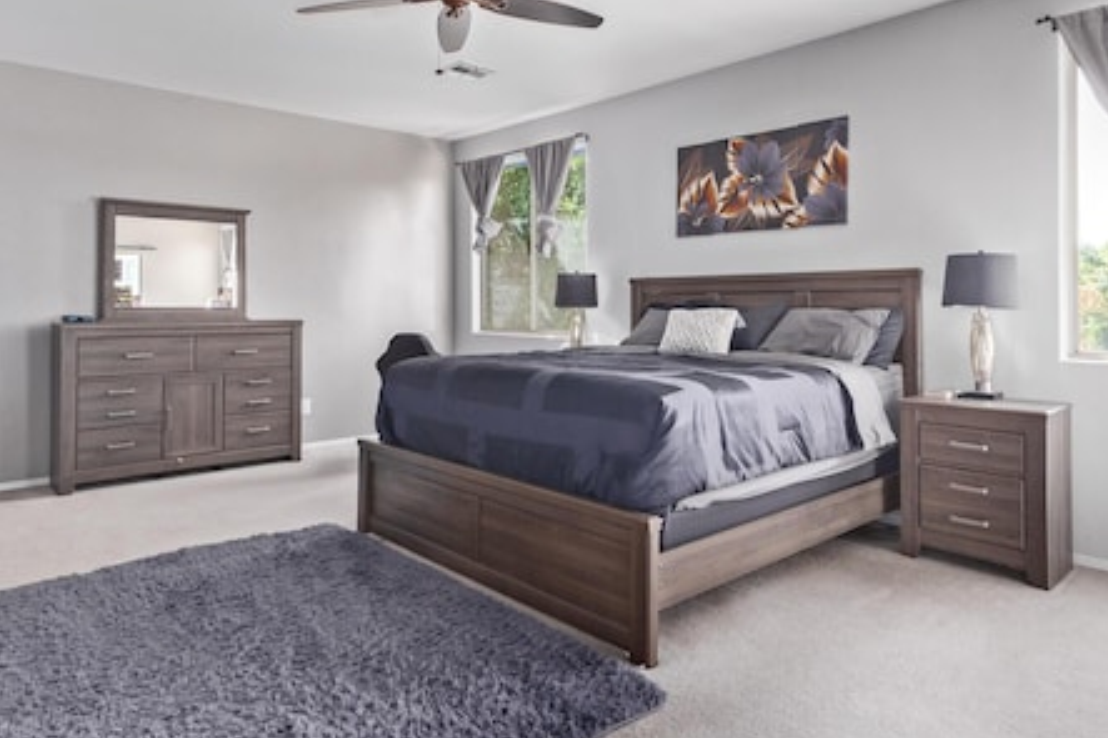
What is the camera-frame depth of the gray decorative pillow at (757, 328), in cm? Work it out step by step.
Edge pixels: (735, 307), (791, 307)
True size across the view ≈ 32.0 cm
Size in the image = 791 - 735 = 56 px
Focal length ≈ 790 px
Distance from the camera = focal length * true size / size in the image = 790 * 32.0 / 56 = 451.4 cm
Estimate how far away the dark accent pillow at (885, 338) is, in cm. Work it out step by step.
Edge pixels: (901, 311), (877, 367)
True size across the view ≈ 31.9 cm
Size in the image = sqrt((901 - 877)^2 + (367 - 311)^2) = 61 px
Distance from the camera = focal length * true size / size in the image = 790 * 31.9 / 61 = 413.1 cm
